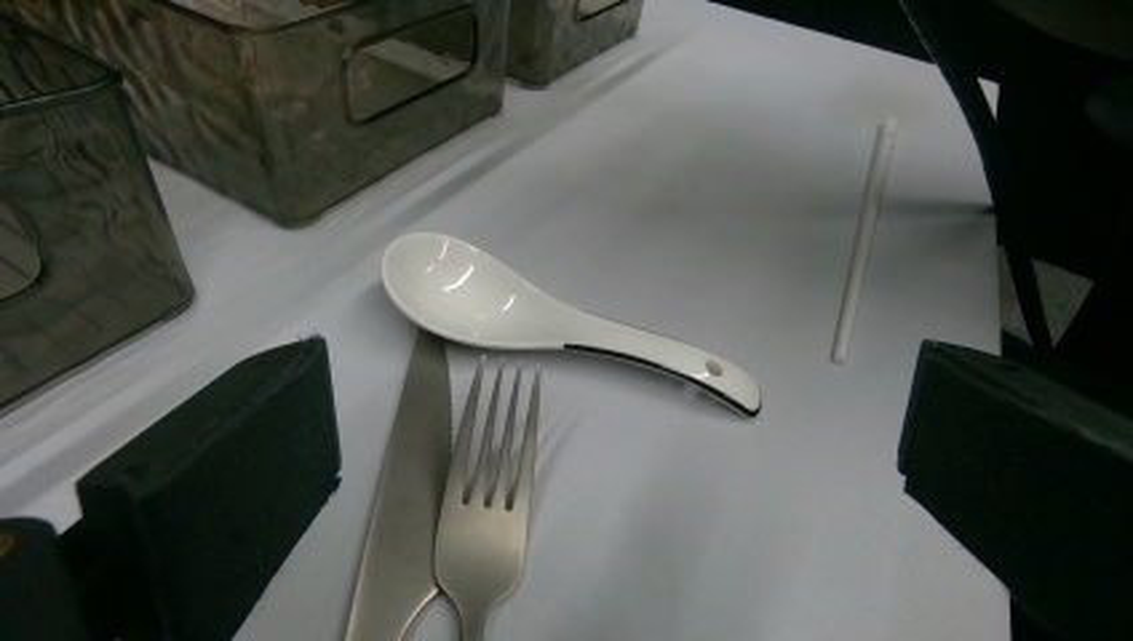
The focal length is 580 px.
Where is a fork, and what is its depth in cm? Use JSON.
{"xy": [484, 508], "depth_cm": 15.8}
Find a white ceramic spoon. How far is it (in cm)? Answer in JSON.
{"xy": [458, 292], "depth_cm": 20.4}
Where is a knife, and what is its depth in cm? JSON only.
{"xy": [394, 588], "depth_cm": 14.1}
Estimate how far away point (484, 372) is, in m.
0.194
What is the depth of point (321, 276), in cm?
21.6
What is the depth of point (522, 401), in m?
0.188
